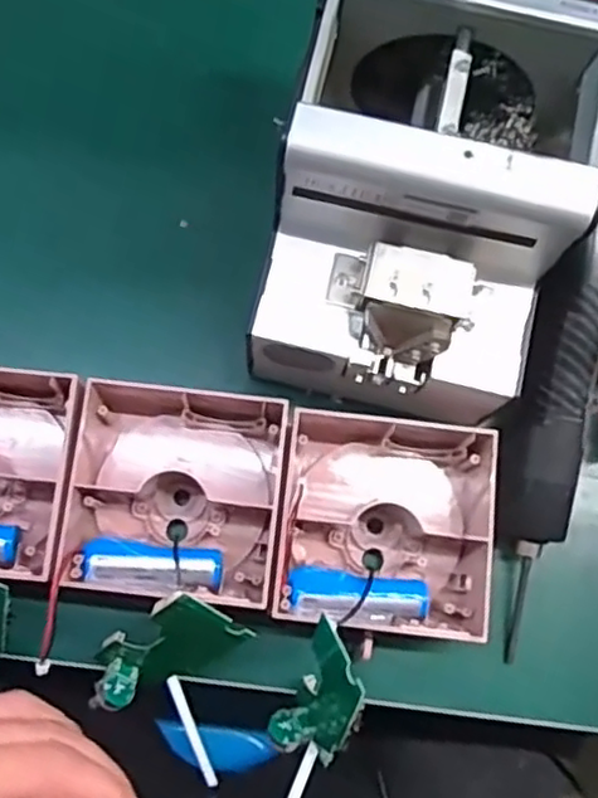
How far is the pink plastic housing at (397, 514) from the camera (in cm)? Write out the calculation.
Opposite edges: (366, 414), (368, 638)
Actual span ≈ 11.2 cm
Span in pixels = sqrt((368 - 366)^2 + (638 - 414)^2) = 224 px
Focal length ≈ 780 px
Depth = focal length * actual span / span in pixels = 780 * 11.2 / 224 = 39.0 cm
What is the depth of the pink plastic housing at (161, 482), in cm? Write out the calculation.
Opposite edges: (69, 480), (278, 505)
Actual span ≈ 10.5 cm
Span in pixels = sqrt((278 - 69)^2 + (505 - 480)^2) = 210 px
Depth = focal length * actual span / span in pixels = 780 * 10.5 / 210 = 39.0 cm
